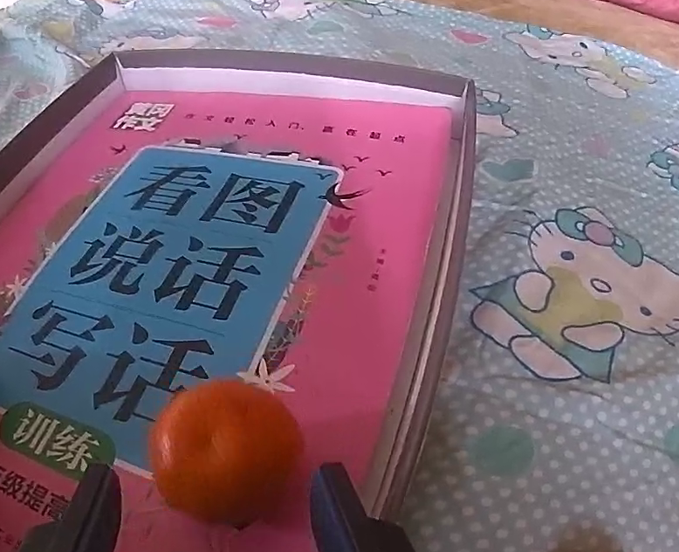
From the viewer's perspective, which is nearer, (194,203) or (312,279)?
(312,279)

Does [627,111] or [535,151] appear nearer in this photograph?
[535,151]

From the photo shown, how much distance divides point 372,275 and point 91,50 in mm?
344

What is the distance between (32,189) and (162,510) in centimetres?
19.8

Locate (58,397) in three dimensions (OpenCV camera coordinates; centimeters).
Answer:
(-10.1, 4.3, 17.1)

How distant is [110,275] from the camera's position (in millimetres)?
210

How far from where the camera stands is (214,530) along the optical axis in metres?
0.14

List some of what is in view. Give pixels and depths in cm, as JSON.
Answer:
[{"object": "orange", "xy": [228, 450], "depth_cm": 13.0}]

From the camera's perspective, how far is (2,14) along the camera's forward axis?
17.82 inches

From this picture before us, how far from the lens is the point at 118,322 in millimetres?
194

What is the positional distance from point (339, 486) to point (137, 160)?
224 millimetres

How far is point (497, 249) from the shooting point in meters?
0.23

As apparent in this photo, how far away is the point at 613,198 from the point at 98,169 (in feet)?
0.92

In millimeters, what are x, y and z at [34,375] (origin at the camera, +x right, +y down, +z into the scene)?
(-115, 36, 177)

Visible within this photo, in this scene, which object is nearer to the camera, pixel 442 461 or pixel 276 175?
pixel 442 461

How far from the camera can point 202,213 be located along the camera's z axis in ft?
0.78

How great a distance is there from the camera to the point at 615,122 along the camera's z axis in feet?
1.05

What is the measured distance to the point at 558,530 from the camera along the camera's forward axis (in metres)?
0.15
